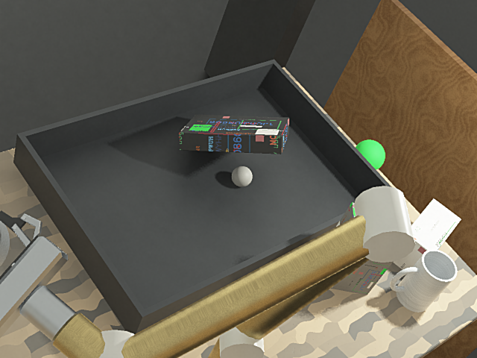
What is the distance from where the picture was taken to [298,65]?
3.37 meters

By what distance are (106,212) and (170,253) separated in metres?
0.14

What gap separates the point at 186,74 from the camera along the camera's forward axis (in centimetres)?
310.8

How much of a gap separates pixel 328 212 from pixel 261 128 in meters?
0.22

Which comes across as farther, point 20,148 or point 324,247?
point 20,148

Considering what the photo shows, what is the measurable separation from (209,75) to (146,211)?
5.975 feet

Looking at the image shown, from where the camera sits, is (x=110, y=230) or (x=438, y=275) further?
(x=438, y=275)

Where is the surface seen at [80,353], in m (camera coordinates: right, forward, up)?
(-0.173, 0.850, -0.191)

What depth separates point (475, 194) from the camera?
1817 mm

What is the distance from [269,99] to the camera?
1691 millimetres

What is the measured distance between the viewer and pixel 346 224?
2.880 feet

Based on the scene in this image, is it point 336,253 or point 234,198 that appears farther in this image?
point 234,198

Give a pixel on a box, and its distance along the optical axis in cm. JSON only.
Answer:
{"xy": [429, 232], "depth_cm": 145.7}

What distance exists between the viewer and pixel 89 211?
1.35m

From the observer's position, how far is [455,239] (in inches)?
75.02

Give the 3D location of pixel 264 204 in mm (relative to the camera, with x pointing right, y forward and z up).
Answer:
(49, 1485, -49)

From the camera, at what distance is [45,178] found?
1.28m

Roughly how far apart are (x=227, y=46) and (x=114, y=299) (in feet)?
6.26
